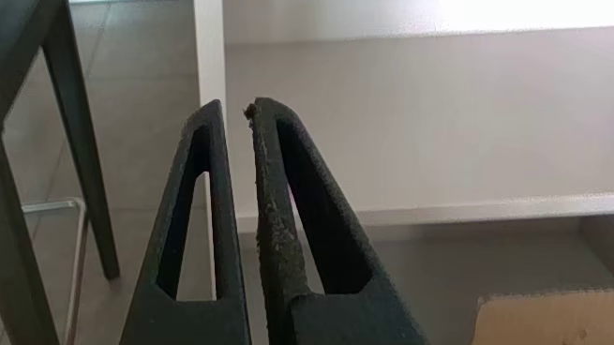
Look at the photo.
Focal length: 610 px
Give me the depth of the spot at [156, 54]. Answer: Around 175.4 cm
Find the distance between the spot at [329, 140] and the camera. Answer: Around 55.6 cm
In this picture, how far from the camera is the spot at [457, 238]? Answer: Around 97.2 cm
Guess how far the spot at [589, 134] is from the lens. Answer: Around 57.6 cm
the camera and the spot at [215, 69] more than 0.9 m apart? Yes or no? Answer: No
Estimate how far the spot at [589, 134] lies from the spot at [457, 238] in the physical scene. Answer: Around 41.8 cm
